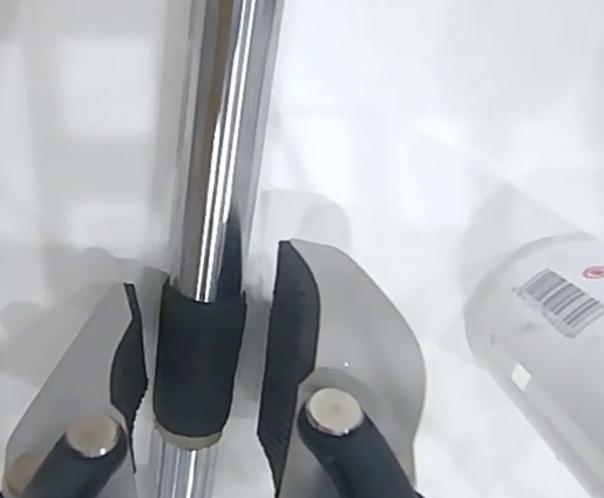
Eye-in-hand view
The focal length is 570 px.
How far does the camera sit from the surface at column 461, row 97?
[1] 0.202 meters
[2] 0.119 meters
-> 2
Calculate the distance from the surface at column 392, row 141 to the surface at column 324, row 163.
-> 0.015 meters
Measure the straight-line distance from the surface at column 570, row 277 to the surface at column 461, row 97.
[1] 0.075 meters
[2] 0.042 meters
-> 2
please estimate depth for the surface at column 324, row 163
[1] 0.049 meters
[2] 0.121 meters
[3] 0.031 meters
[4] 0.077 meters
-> 2
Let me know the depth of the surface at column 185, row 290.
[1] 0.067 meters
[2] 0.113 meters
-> 2
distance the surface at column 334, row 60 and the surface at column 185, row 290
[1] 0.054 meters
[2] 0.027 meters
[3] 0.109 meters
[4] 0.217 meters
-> 1
